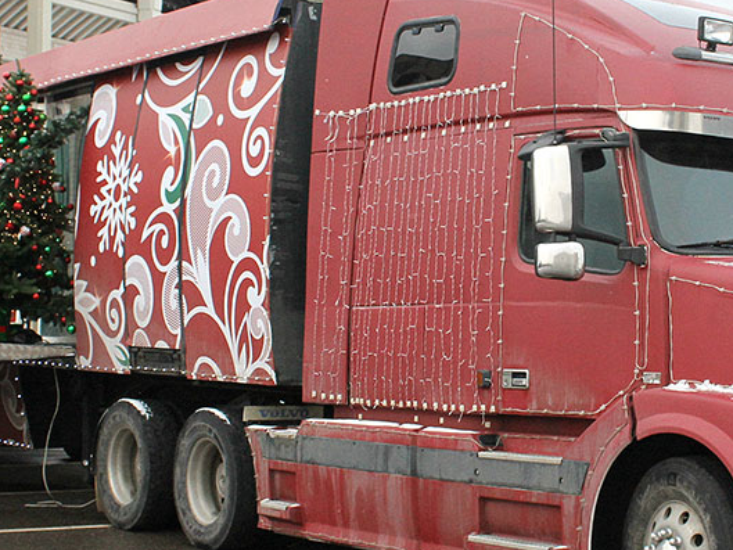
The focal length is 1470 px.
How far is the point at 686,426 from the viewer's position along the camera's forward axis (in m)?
6.70

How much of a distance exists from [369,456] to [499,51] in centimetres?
251

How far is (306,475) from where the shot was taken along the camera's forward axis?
9340mm

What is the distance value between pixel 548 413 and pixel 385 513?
1.41 meters

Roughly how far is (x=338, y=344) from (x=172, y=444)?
240 centimetres

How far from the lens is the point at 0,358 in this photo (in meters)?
12.0

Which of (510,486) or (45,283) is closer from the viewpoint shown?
(510,486)

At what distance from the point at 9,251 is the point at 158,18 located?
7.90ft

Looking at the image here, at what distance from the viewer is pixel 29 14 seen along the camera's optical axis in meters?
66.3

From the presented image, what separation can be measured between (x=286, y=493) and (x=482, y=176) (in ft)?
8.57

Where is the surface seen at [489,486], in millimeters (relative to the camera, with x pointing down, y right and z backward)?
(1137, 662, -7916)

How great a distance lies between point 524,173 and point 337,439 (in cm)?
221

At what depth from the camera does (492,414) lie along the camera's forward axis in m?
8.16

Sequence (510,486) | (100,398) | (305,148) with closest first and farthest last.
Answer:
(510,486) < (305,148) < (100,398)

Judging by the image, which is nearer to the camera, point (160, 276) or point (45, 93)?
point (160, 276)

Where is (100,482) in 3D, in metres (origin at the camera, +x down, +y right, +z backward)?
(1.62, -2.06, -11.79)

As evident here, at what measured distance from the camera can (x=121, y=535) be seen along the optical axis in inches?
445

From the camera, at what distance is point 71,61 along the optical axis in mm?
12826

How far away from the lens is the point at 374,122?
30.0ft

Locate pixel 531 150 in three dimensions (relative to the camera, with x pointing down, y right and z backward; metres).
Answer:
(-0.65, 0.85, -7.58)

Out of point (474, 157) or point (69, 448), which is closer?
point (474, 157)

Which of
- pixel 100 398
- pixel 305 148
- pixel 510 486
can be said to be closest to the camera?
pixel 510 486

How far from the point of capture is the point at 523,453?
25.7 feet
